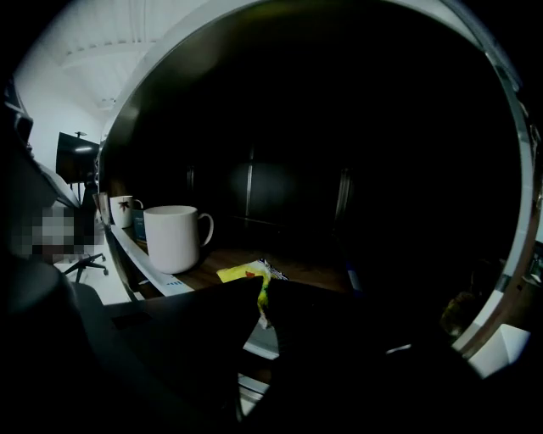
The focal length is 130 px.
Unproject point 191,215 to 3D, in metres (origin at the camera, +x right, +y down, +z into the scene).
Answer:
(-0.111, 0.000, 0.165)

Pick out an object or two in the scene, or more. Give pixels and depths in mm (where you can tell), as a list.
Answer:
- patterned mug [122, 211]
- dark wooden shelf board [296, 269]: 216 mm
- white mug [175, 238]: 150 mm
- yellow snack packet [242, 272]: 132 mm

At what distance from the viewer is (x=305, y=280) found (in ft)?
0.610

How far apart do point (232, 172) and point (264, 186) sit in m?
0.166

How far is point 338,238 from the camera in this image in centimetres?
38.2

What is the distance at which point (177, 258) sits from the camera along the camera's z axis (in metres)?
0.154

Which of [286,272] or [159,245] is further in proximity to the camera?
[286,272]

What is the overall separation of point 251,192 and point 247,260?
0.341 metres

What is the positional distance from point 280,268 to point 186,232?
0.531 ft

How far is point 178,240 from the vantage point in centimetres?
15.3

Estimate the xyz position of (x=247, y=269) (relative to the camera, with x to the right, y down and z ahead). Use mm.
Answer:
(-24, 58, 131)

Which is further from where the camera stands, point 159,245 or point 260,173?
point 260,173

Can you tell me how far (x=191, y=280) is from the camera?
15.5cm

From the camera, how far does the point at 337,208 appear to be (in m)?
0.421

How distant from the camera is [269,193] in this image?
19.42 inches

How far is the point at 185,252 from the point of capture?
0.532 ft

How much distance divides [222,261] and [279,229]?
26.2cm

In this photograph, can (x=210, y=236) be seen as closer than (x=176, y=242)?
No
